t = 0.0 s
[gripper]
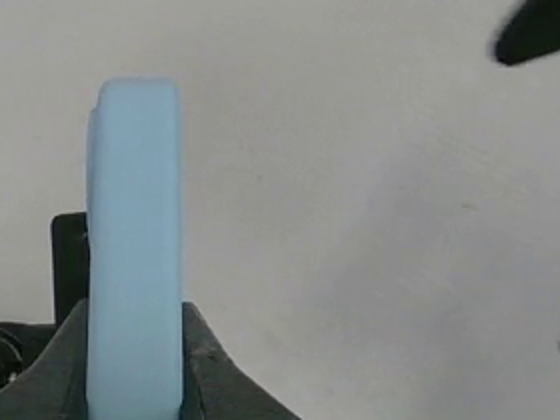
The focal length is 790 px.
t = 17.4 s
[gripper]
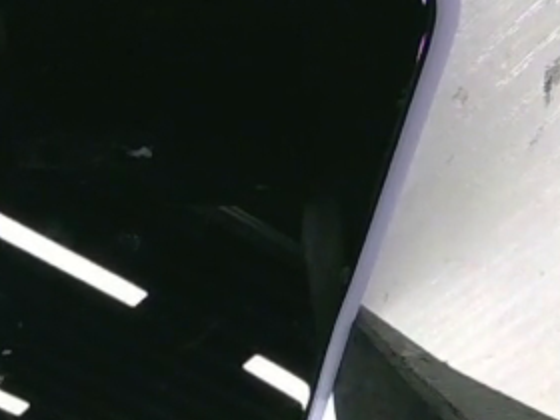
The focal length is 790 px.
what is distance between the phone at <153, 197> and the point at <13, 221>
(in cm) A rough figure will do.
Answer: 2
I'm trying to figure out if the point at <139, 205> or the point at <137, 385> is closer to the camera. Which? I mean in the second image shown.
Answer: point at <139, 205>
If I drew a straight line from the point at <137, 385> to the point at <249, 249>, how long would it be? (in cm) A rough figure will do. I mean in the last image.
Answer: 4
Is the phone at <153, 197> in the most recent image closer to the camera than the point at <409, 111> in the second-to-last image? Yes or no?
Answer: Yes
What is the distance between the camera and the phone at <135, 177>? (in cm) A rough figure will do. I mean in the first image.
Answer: 12
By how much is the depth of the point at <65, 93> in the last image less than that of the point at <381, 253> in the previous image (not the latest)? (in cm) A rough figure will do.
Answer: 29
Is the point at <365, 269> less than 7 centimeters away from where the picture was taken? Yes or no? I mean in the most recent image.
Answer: No
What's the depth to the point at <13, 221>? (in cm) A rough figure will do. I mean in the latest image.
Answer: 11
